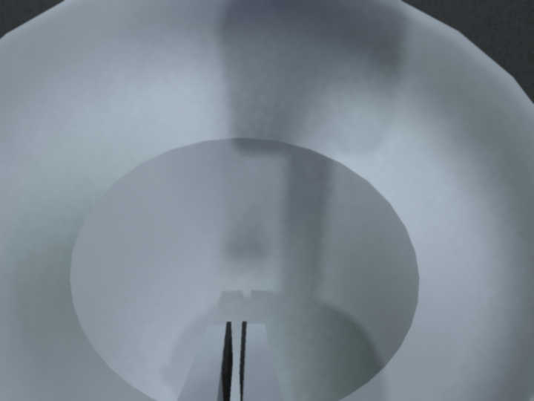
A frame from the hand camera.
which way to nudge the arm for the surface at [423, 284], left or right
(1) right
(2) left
(1) right

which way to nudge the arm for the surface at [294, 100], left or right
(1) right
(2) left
(1) right

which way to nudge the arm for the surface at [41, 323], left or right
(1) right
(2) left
(2) left

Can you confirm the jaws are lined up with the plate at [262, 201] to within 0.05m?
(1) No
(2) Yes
(2) Yes

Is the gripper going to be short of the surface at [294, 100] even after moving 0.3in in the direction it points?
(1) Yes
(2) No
(1) Yes

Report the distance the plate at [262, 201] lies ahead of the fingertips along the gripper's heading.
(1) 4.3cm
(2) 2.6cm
(2) 2.6cm

